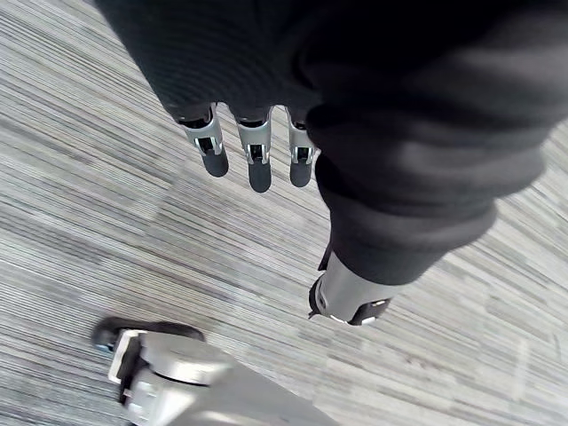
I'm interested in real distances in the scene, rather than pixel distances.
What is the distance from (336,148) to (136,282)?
546 mm

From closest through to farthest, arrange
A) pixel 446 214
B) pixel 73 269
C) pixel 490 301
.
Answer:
pixel 446 214
pixel 73 269
pixel 490 301

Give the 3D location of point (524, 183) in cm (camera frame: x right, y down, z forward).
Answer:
(6.0, -1.0, 6.9)

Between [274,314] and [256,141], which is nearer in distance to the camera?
[256,141]

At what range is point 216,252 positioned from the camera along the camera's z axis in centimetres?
56.1

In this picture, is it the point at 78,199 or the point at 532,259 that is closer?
the point at 78,199

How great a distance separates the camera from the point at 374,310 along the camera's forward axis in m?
0.13

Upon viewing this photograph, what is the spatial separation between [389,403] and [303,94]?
809 millimetres

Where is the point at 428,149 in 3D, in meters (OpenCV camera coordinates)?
(0.030, -0.016, 0.058)

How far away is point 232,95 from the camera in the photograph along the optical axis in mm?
81

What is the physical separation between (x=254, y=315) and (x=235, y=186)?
28.4cm

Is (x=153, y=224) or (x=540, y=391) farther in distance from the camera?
(x=540, y=391)

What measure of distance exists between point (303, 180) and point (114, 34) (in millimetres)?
623

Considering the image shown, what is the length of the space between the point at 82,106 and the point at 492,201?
25.98 inches

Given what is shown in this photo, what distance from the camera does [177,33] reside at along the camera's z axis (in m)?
0.06

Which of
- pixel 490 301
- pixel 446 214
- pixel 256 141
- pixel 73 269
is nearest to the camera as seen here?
pixel 446 214

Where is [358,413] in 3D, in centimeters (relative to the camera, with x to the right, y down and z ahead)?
(15.7, 45.3, 63.7)

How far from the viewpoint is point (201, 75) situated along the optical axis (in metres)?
0.07

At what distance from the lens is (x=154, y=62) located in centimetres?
7.1

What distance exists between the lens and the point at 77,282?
1.540 feet

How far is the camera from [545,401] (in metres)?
0.88

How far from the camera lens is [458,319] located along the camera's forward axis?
78.7 cm

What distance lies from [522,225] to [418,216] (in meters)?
1.19
